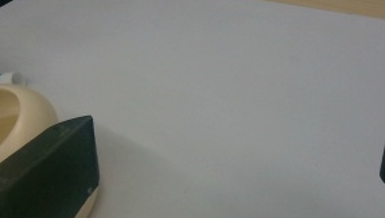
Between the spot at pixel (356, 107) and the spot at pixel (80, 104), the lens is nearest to the spot at pixel (356, 107).
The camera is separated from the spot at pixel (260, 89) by 0.298m.
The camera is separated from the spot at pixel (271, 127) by 0.265m.
